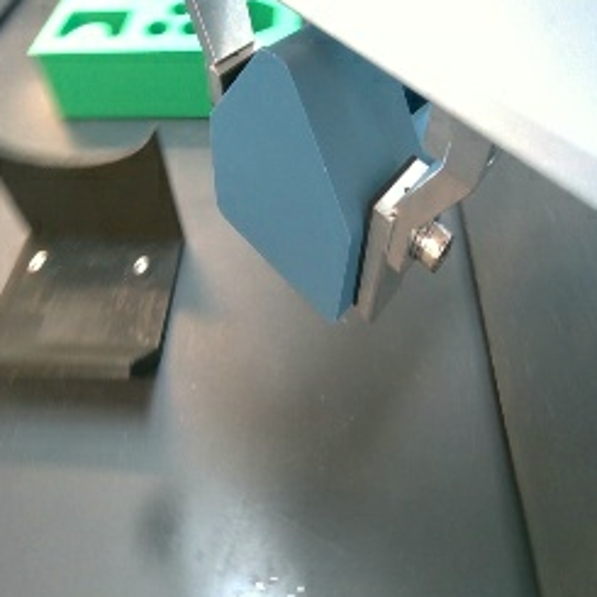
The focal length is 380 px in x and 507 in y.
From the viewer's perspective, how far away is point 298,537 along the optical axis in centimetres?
19.4

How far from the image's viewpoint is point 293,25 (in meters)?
0.329

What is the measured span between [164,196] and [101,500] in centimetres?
14.4

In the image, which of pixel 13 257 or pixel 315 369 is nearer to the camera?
pixel 315 369

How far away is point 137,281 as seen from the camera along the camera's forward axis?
0.259m

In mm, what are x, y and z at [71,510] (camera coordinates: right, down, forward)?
(-122, 85, 199)

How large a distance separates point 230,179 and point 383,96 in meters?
0.060

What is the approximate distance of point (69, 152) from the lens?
33.3cm

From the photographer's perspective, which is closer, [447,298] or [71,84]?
[447,298]

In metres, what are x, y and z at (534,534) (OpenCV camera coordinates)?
(0.113, 0.085, 0.184)

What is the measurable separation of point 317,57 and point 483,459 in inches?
7.22

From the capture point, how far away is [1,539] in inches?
7.58

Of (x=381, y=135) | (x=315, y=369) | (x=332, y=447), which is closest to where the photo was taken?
(x=381, y=135)

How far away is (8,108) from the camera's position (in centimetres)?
36.4

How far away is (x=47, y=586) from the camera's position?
0.601ft

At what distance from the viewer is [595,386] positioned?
184mm

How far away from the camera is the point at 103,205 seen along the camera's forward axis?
0.258 metres

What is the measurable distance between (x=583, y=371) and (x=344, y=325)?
0.416 ft

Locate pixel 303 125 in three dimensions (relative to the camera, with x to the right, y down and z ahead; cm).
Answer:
(0.1, -3.8, 11.0)

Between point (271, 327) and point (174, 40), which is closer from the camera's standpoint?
point (271, 327)

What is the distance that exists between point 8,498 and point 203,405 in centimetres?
11.0

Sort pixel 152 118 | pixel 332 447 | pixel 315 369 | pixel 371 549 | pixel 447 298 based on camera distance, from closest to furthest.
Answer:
pixel 371 549, pixel 332 447, pixel 315 369, pixel 447 298, pixel 152 118

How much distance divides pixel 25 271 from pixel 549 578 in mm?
338
